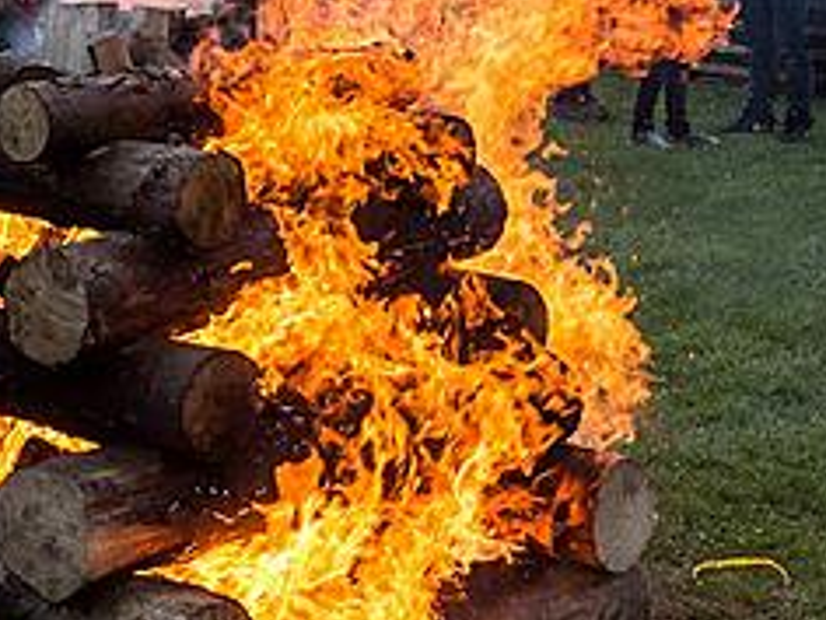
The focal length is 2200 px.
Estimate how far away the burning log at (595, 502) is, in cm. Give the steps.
Endpoints: (596, 451), (596, 570)
Physical span ≈ 27.4 cm
Apparent span = 570 − 451 = 119 px
Depth = focal length × physical span / apparent span = 2200 × 27.4 / 119 = 506.6 cm
